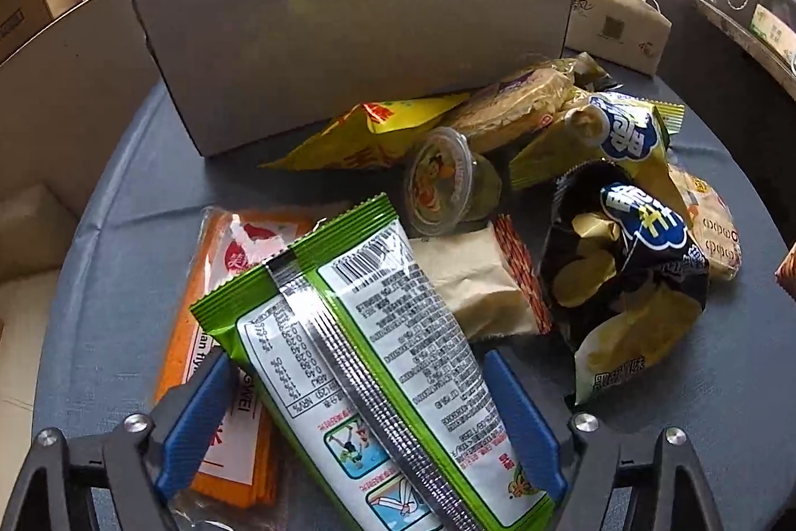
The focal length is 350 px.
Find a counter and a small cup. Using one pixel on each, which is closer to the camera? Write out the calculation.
Counter: pixel (139, 177), depth ≈ 21.2 cm
Small cup: pixel (449, 183), depth ≈ 13.6 cm
Compare the depths: 13.6 < 21.2
Closer: small cup
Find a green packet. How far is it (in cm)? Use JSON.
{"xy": [369, 389], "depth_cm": 9.5}
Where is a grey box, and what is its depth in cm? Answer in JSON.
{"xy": [358, 47], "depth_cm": 18.2}
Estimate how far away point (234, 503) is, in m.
0.092
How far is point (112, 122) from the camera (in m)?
0.416
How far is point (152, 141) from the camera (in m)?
0.236
